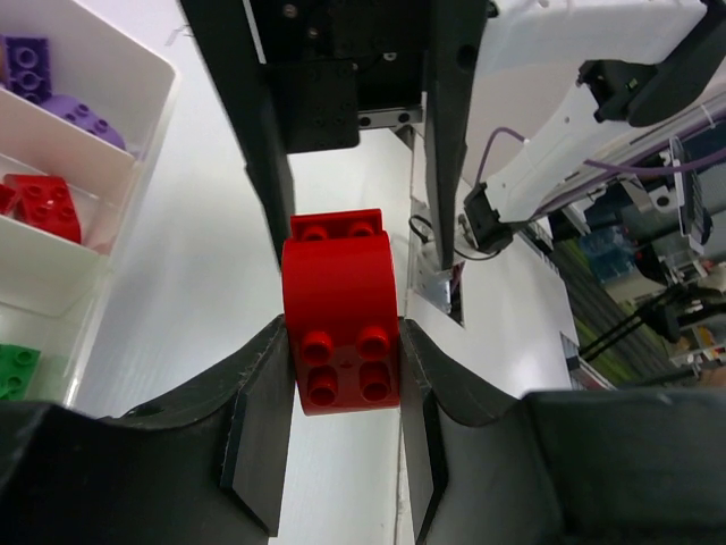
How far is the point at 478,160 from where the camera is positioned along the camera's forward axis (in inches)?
36.59

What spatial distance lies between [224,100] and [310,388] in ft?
0.372

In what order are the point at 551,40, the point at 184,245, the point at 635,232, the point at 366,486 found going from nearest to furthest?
1. the point at 551,40
2. the point at 184,245
3. the point at 366,486
4. the point at 635,232

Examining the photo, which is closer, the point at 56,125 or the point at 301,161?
the point at 56,125

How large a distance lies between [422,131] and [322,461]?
0.670 meters

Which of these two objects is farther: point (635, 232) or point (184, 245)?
point (635, 232)

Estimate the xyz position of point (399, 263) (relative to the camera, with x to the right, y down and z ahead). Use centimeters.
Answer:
(4.7, -1.3, 65.2)

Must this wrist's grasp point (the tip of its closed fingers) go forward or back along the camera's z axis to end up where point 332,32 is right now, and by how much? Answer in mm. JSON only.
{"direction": "forward", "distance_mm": 32}

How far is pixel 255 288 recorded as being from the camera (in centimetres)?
44.2

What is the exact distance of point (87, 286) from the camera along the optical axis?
0.275 metres

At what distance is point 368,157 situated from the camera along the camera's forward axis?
71.9 cm

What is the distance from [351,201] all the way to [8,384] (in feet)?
1.462

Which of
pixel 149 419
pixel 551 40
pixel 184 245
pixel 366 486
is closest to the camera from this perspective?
pixel 149 419

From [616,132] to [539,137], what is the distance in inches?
3.45

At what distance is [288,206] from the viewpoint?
0.632 ft

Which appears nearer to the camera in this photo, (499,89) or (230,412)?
(230,412)

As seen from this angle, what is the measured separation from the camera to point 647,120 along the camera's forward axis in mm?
413

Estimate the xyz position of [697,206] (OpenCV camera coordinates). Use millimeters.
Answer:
(620, -125, 827)

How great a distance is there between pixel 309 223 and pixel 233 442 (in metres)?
0.089

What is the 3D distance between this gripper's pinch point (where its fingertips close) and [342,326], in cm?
1.9

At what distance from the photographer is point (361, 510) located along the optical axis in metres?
0.421

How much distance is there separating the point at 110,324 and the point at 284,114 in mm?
225

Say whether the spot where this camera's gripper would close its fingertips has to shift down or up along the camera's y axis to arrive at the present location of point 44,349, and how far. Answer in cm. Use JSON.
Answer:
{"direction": "down", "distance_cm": 3.2}

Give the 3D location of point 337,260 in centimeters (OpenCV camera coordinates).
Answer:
(-0.9, -0.4, 13.1)

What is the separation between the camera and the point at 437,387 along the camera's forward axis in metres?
0.086

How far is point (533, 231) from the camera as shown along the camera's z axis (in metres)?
1.182

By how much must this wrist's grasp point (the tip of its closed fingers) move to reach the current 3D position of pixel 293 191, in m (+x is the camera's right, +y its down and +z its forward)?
(-0.028, -0.057, 0.059)
